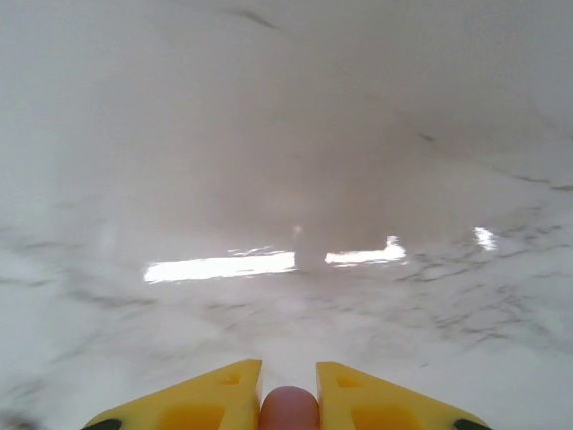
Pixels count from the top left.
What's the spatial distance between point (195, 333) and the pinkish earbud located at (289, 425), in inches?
approximately 2.6 inches
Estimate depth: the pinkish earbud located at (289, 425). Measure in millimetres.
approximately 80 millimetres
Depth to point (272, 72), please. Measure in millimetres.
approximately 98 millimetres
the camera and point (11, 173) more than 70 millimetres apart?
yes
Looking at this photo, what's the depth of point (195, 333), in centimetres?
approximately 13.7 centimetres
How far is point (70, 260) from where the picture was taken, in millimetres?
approximately 130 millimetres
